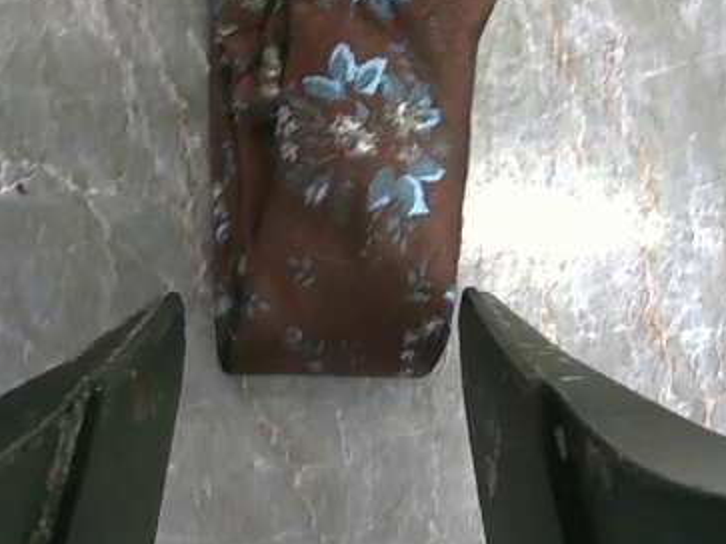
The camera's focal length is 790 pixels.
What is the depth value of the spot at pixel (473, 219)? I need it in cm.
15.7 centimeters.
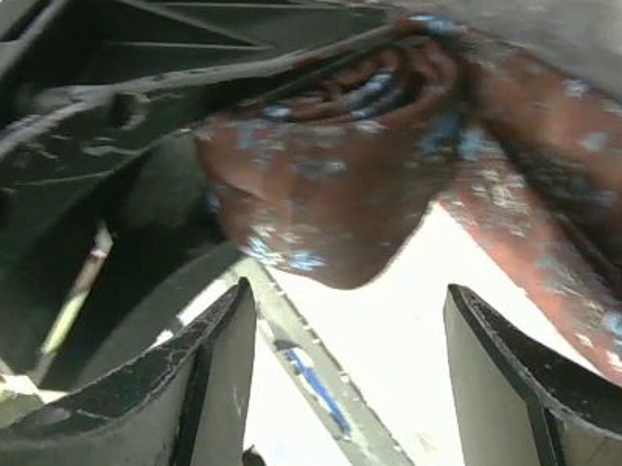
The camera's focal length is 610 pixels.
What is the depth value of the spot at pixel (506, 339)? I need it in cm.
10.5 centimeters.
